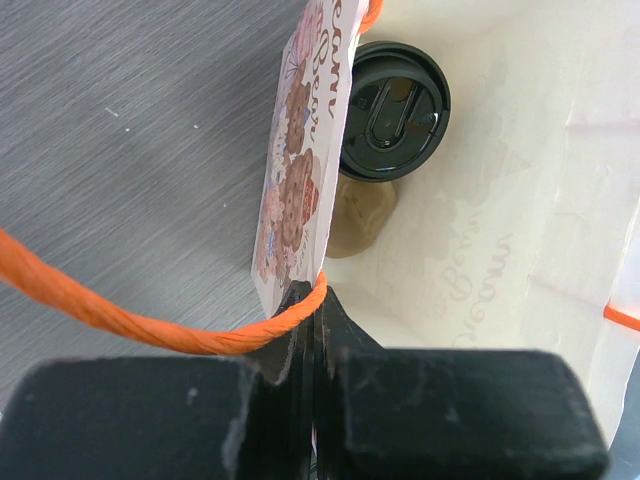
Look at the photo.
The depth of the spot at (117,198) is 338 mm.
The spot at (134,69) lies at roughly 323 mm from the camera.
The spot at (114,38) sits 315 mm from the camera.
As far as I can tell, the spot at (68,95) is 314 mm from the camera.
Given the spot at (258,317) and the spot at (376,146), the farther one from the lens is the spot at (258,317).
